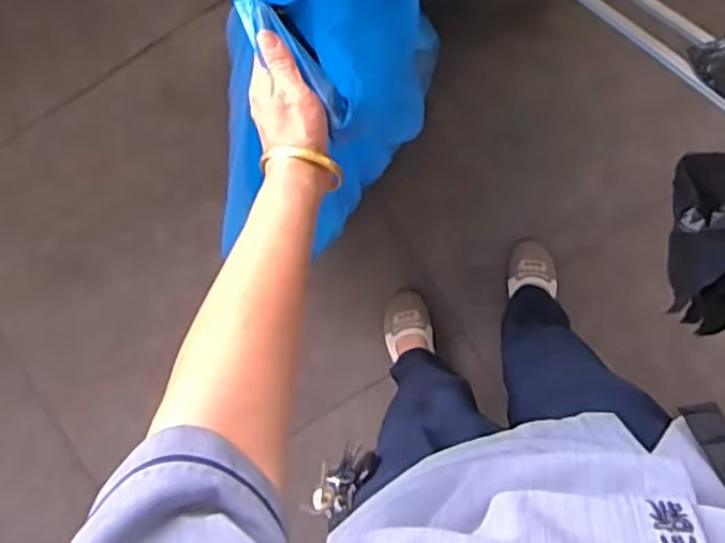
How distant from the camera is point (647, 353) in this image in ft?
4.201

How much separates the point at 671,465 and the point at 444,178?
0.859m

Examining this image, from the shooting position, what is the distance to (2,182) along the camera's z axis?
130.6cm

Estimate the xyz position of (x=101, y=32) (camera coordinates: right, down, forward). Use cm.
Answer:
(-49.5, -46.0, 131.8)

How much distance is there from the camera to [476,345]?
1281mm

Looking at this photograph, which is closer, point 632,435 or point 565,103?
point 632,435

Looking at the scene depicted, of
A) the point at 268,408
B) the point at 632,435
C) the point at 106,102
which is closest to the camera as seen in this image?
the point at 268,408

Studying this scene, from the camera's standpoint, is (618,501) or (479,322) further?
(479,322)

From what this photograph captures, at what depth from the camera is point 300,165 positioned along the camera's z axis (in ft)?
1.576

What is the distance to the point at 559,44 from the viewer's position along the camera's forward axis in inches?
44.28

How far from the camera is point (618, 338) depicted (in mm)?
1288

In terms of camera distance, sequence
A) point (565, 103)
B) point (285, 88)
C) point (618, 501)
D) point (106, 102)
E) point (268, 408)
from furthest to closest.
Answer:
point (106, 102)
point (565, 103)
point (285, 88)
point (268, 408)
point (618, 501)

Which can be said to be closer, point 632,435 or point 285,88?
point 285,88

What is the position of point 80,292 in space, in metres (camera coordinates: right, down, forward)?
(-0.533, 0.032, 1.393)

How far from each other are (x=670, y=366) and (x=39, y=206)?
1.213 meters

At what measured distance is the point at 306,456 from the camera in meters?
1.295

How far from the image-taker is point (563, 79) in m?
1.154

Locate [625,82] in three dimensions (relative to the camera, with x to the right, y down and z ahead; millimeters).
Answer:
(460, -329, 1131)

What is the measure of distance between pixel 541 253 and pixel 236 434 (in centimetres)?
94.7

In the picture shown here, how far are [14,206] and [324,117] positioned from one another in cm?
103.0

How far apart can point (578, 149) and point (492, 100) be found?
183 millimetres

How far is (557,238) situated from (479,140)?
239 mm

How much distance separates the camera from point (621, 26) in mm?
637
